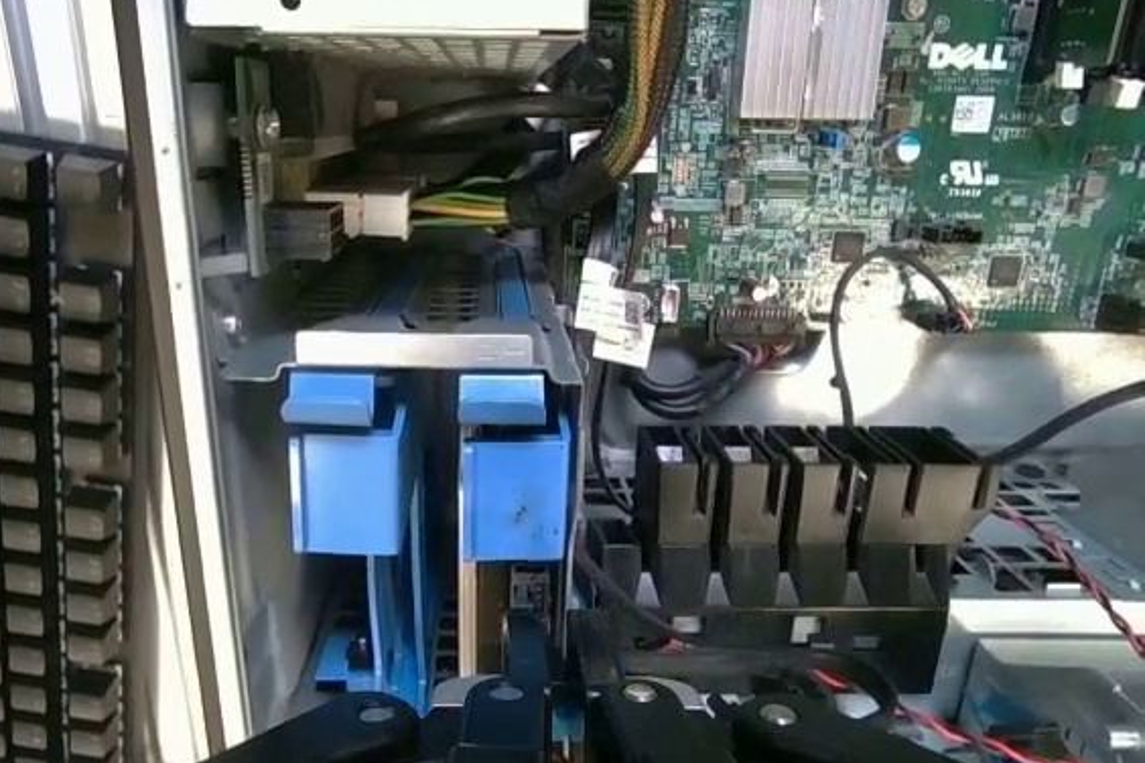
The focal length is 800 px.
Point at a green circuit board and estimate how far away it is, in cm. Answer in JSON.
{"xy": [1007, 173], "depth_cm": 27.4}
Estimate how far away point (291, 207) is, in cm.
16.2
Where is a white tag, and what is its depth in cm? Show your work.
Location: (620, 348)
Edges: (597, 336), (651, 347)
Span in the image = sqrt((651 - 597)**2 + (347 - 336)**2) = 55 px
Physical span ~ 1.7 cm
Depth = focal length * physical span / span in the image = 800 * 1.7 / 55 = 24.7 cm
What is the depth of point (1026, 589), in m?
0.242
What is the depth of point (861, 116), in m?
0.257
